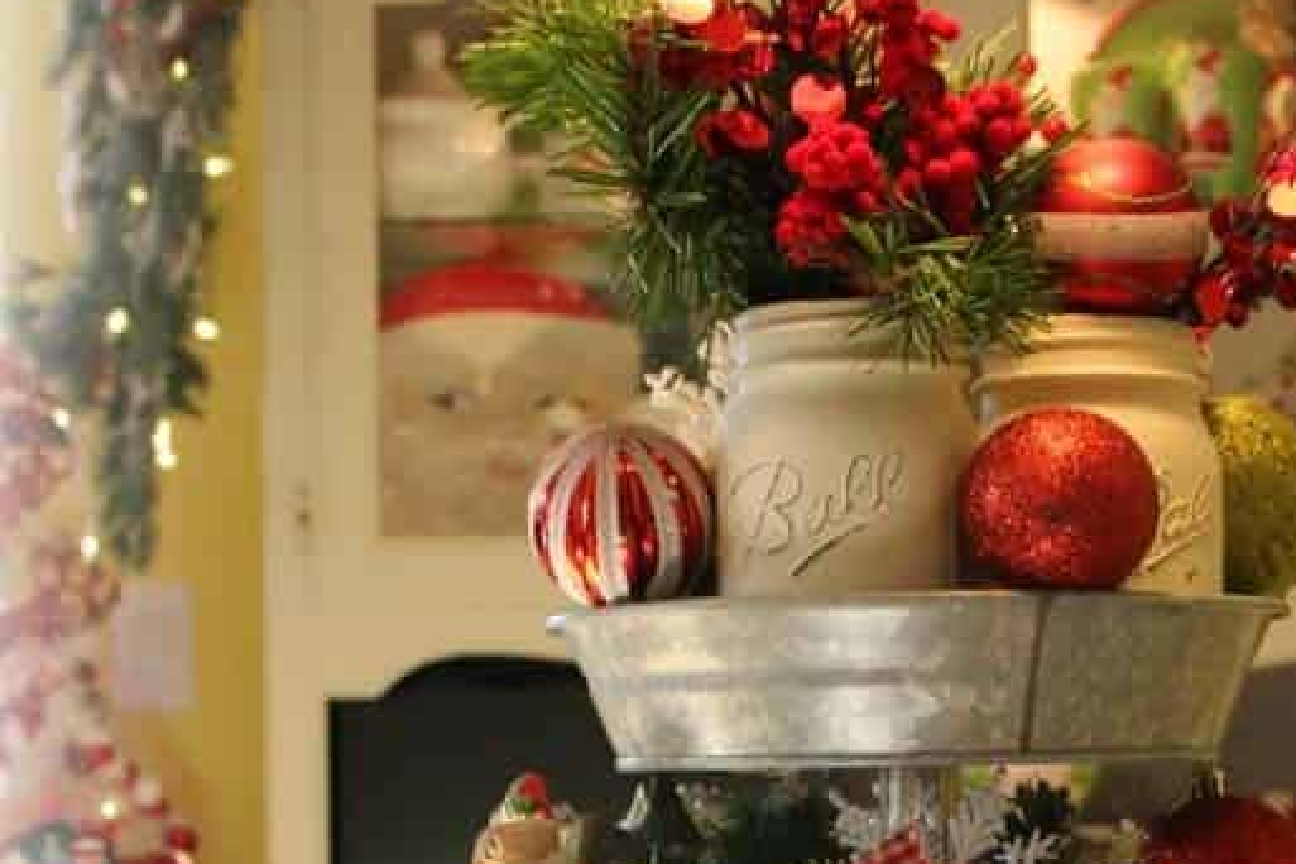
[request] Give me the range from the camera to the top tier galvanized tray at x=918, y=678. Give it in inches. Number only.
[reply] 48.3
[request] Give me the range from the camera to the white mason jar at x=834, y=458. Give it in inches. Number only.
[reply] 49.1
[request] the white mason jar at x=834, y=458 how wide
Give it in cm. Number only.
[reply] 8.7
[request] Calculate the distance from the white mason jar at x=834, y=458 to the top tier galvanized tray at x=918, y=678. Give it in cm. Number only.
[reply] 8.3
